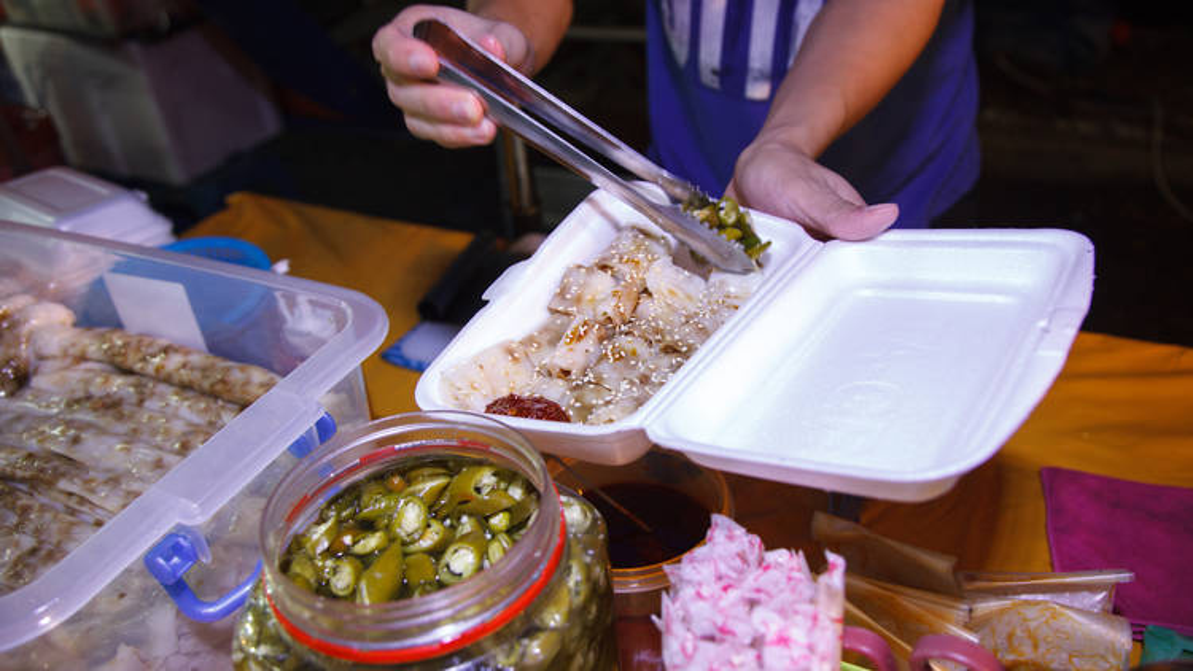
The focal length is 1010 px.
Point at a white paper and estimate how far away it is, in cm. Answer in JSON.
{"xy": [155, 309], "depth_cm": 57.6}
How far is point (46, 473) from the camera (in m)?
0.473
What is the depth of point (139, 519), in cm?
37.9
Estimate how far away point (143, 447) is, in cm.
48.3
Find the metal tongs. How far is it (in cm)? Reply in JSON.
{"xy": [589, 134], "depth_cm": 52.0}
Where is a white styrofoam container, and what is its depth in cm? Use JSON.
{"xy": [831, 353], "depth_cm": 45.9}
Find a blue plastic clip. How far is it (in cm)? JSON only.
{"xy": [180, 590], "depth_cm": 38.6}
